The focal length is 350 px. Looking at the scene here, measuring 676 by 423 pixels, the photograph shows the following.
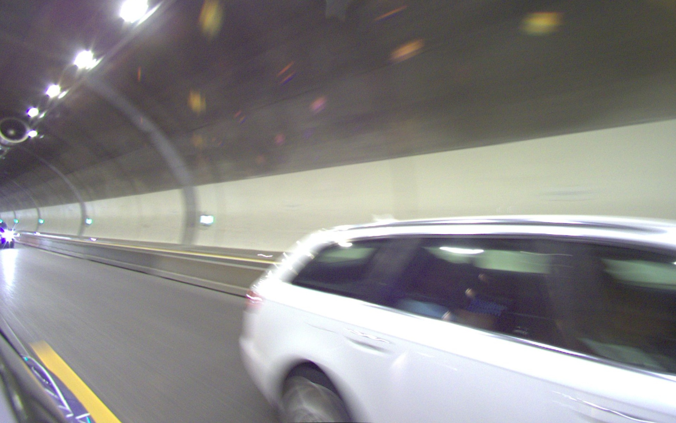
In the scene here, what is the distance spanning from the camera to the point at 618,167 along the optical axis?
7095mm

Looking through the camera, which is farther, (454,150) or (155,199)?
(155,199)

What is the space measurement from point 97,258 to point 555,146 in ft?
45.1

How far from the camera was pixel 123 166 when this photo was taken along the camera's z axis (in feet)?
72.4

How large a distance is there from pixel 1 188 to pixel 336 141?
6135cm

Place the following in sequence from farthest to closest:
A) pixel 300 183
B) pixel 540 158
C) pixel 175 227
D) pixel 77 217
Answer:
pixel 77 217, pixel 175 227, pixel 300 183, pixel 540 158

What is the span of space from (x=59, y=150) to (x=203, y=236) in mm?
16351

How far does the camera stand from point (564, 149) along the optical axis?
7619mm

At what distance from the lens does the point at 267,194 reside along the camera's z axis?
14.4m

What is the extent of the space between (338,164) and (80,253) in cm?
1039

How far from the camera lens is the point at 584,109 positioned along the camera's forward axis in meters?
7.15

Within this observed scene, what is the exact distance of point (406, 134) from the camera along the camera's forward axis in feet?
32.1

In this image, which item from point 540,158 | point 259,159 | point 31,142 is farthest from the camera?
point 31,142

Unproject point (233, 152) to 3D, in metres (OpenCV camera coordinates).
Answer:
(-4.20, -2.38, 14.85)

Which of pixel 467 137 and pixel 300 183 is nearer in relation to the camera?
pixel 467 137

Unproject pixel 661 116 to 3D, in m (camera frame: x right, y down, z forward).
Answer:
(6.09, -1.69, 6.50)

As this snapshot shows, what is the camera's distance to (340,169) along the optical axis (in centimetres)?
1165

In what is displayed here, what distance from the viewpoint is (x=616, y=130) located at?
6940 millimetres

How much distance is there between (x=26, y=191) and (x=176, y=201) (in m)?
37.4

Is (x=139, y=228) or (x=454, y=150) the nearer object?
(x=454, y=150)

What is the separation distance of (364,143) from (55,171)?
106ft

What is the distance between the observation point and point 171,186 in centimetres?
1966

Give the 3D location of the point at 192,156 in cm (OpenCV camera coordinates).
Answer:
(-670, -250, 1682)
